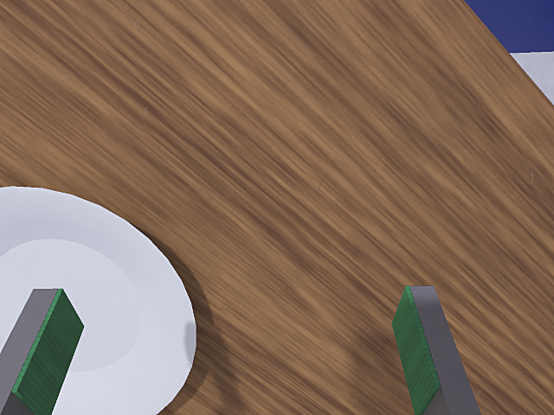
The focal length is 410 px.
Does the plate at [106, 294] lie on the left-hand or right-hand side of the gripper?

left

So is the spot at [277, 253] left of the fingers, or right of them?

right

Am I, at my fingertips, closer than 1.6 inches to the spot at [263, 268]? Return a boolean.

False

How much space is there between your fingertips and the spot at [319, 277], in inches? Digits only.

4.2

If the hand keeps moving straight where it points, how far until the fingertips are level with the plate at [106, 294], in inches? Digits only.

2.5

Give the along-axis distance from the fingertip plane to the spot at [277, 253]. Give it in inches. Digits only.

2.9

